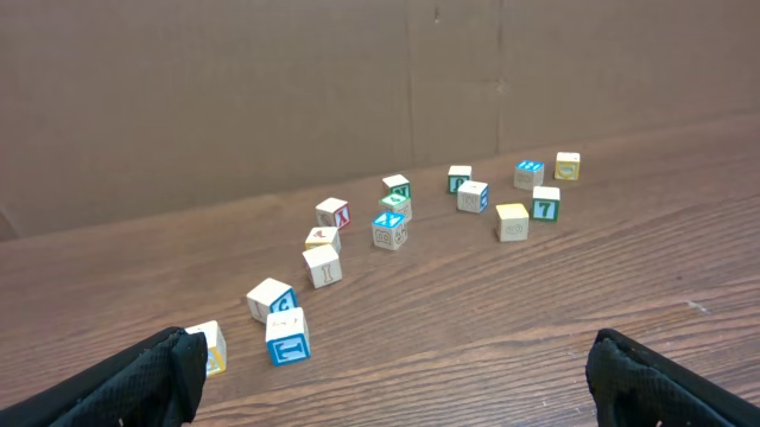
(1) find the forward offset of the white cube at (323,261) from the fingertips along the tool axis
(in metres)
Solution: 0.253 m
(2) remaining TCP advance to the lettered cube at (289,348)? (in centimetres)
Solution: 15.6 cm
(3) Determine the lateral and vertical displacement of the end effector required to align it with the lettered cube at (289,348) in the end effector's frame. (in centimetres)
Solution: Left: 7.2 cm and down: 15.7 cm
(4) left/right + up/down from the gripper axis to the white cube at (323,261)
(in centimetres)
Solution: Left: 5.7 cm and down: 13.9 cm
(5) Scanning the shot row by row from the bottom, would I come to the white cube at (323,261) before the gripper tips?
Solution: No
